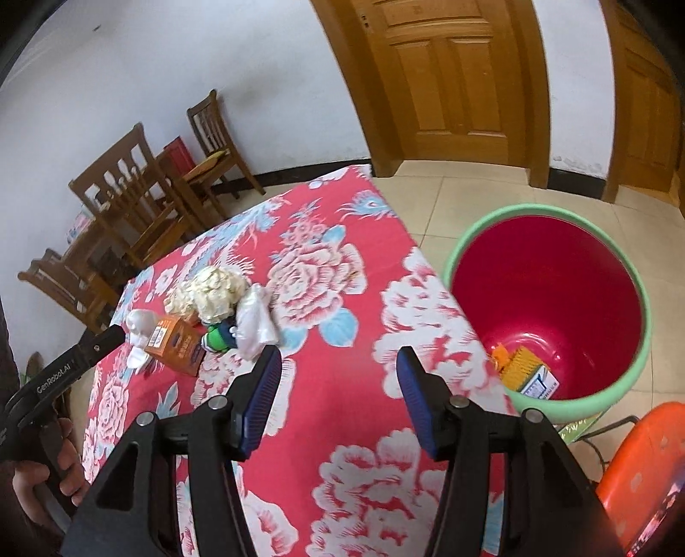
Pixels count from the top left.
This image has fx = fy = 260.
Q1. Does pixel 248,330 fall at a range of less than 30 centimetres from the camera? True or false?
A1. True.

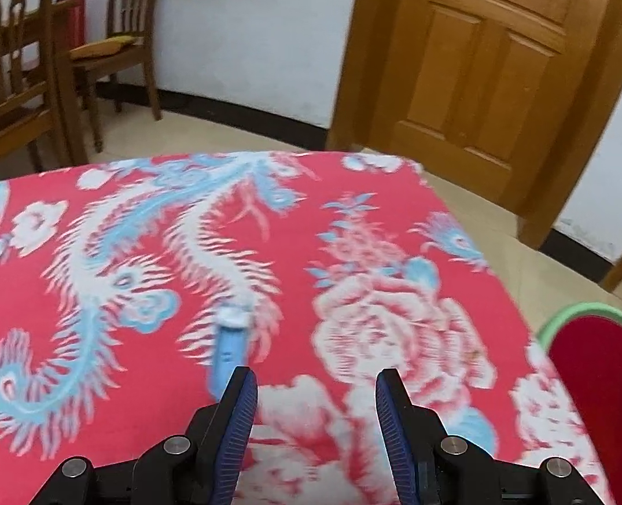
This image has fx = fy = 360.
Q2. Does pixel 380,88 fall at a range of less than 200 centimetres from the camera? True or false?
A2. True.

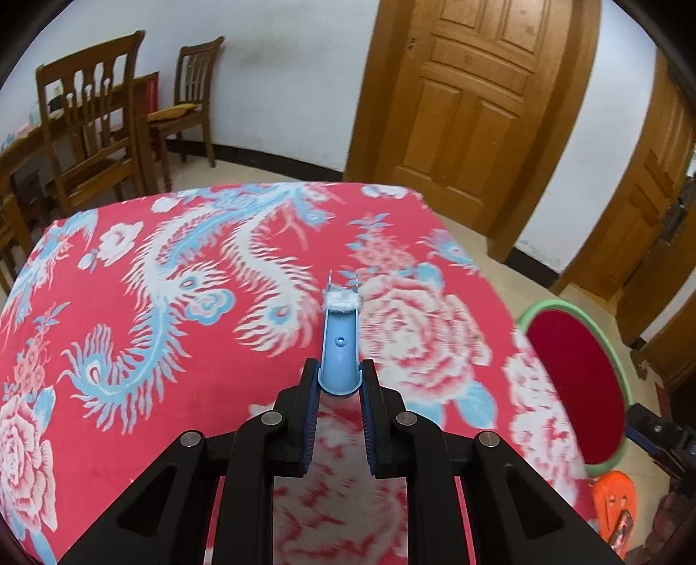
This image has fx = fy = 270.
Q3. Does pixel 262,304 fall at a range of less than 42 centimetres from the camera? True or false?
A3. True.

